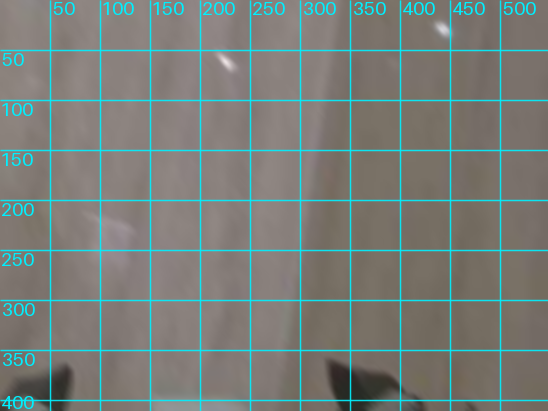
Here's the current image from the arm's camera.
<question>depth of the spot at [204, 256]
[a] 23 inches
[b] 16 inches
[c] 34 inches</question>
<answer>a</answer>
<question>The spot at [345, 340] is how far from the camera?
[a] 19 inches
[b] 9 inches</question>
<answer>a</answer>
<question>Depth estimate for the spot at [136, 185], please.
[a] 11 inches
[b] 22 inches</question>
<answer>b</answer>
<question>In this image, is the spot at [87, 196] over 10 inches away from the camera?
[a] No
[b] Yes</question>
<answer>b</answer>
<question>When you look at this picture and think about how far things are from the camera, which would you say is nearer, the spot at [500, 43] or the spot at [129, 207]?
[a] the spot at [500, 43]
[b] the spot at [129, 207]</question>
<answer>a</answer>
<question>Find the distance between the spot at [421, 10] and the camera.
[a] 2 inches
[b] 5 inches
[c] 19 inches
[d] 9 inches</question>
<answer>c</answer>
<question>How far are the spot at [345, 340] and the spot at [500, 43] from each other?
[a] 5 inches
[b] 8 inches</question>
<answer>b</answer>
